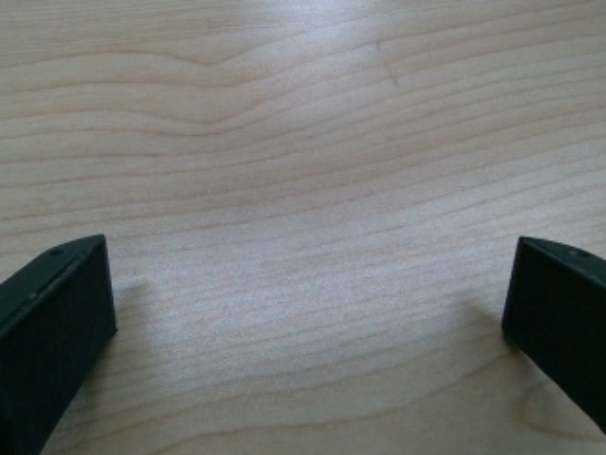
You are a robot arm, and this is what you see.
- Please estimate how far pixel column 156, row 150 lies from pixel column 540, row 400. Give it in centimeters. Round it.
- The real-world distance between pixel column 156, row 150 and pixel column 540, row 400 is approximately 12 centimeters.
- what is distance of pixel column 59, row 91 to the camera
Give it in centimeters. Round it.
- In this image, the depth of pixel column 59, row 91 is roughly 12 centimeters.
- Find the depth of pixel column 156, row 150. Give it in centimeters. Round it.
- The estimated depth of pixel column 156, row 150 from the camera is 12 centimeters.
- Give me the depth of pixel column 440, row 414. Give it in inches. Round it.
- Pixel column 440, row 414 appears at a camera distance of 4 inches.
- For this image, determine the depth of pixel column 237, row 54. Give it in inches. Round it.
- In camera coordinates, pixel column 237, row 54 has a depth of 5 inches.
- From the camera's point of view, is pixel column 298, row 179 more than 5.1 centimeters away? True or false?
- true
